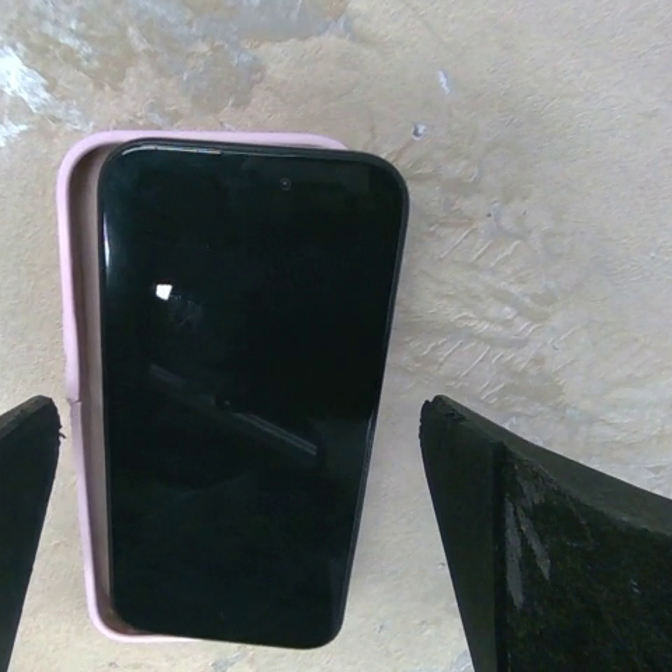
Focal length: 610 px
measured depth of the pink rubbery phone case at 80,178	5.9 inches
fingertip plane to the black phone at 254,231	0.9 inches
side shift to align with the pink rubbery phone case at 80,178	1.6 inches to the left
